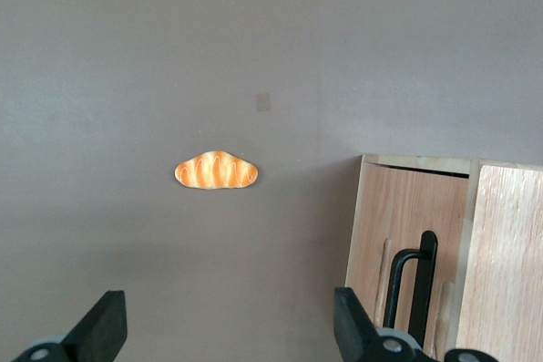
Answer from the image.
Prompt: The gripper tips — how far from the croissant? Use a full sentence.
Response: The croissant is located 41.5 cm from the end effector's fingertips.

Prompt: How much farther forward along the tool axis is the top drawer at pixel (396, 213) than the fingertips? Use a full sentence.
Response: The approach-axis offset between the TCP and the top drawer is 27.0 cm.

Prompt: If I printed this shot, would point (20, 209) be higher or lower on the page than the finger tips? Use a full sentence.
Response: In the shot, point (20, 209) appears higher than the finger tips.

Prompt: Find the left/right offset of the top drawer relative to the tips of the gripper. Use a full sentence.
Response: Centering the tool tip on the top drawer calls for a sideways translation of 19.2 cm right.

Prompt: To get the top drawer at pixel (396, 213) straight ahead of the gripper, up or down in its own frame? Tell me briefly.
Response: The gripper should go down.

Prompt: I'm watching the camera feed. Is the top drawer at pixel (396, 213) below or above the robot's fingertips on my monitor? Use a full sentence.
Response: In the picture, the top drawer at pixel (396, 213) is above the robot's fingertips.

